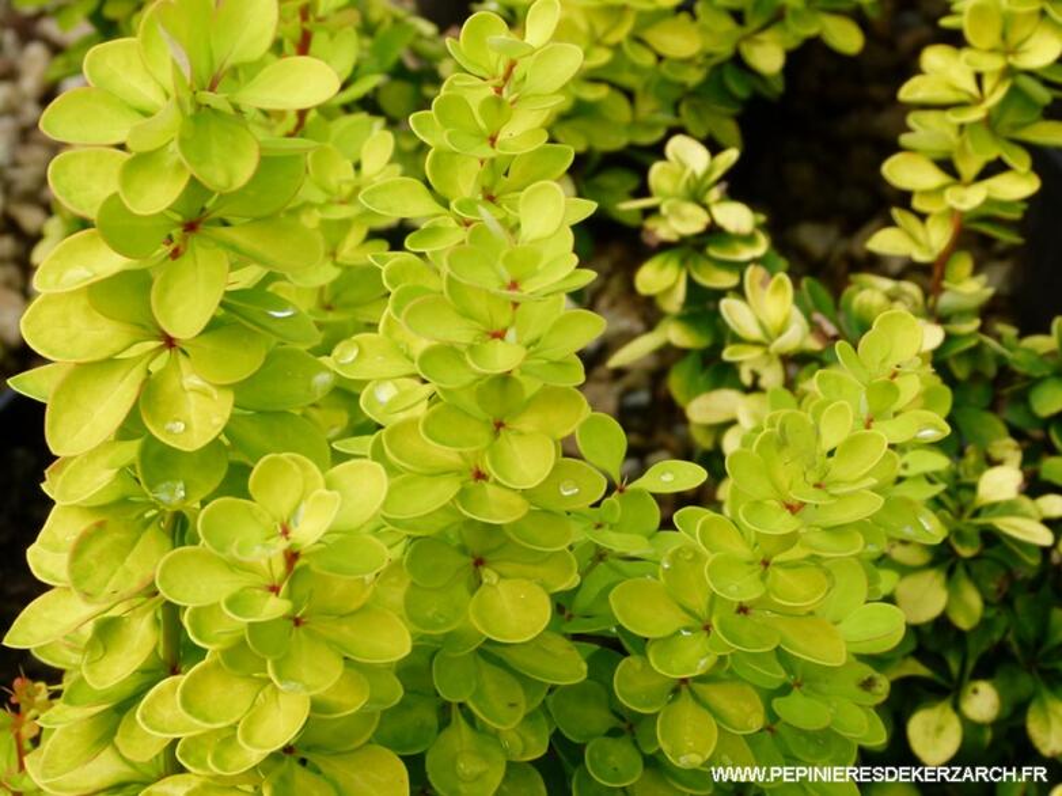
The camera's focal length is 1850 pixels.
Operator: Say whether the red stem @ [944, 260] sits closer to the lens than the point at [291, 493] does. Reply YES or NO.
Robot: NO.
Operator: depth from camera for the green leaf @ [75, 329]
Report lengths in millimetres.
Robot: ~276 mm.
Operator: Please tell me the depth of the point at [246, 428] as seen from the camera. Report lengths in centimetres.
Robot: ~29.2 cm.
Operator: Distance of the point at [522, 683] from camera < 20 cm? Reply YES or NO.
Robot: NO.
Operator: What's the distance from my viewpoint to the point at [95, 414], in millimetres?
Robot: ~275 mm.
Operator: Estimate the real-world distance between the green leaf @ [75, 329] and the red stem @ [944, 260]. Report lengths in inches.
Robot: ~10.3 in.
